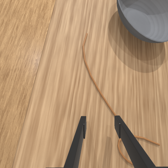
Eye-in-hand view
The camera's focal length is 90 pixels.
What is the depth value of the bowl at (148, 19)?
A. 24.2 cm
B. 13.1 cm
A
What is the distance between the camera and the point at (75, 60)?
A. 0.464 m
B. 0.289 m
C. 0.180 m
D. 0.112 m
C
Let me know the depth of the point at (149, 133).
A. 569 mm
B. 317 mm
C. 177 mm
C
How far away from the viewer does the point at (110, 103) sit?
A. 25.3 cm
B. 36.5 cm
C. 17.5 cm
C
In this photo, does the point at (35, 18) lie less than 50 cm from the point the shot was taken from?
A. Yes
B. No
B
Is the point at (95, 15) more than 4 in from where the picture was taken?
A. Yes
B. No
A
